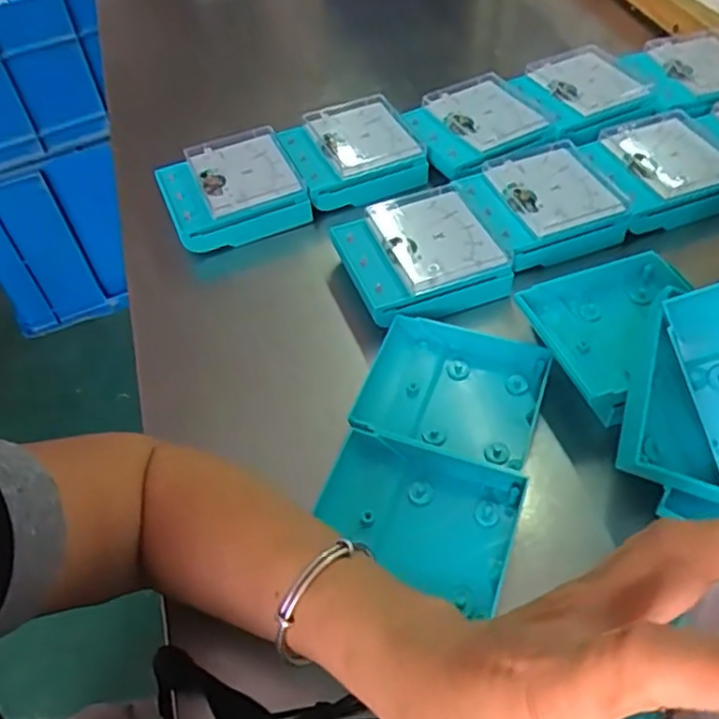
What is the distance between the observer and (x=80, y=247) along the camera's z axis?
4.763 ft

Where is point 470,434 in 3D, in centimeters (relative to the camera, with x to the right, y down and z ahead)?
(7.4, 5.0, 44.3)

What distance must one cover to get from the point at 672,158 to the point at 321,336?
34.0 centimetres

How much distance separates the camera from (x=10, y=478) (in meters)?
0.28

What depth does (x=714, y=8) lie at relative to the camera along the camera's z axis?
2.335ft

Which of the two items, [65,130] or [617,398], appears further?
[65,130]

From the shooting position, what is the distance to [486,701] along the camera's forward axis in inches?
8.11

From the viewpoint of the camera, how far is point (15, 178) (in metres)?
1.27

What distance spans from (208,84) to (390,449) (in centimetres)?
97.2

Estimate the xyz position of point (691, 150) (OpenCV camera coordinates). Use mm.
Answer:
(291, -183, 581)

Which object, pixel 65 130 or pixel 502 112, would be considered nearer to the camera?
pixel 502 112

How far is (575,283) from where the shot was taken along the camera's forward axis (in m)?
0.48

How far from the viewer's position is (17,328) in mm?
1523

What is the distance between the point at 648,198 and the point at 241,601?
17.34 inches

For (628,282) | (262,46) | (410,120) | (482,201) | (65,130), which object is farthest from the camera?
(65,130)

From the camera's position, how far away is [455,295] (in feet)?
1.65

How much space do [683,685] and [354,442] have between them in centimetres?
28.4

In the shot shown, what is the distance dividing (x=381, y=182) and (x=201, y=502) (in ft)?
1.19

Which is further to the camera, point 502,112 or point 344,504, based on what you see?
point 502,112

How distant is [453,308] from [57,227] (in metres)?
1.14

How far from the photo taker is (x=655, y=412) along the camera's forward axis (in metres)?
0.40

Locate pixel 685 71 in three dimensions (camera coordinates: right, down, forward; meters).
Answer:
(0.319, -0.282, 0.649)

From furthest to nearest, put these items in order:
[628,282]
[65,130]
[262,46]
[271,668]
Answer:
[65,130] > [262,46] > [628,282] > [271,668]
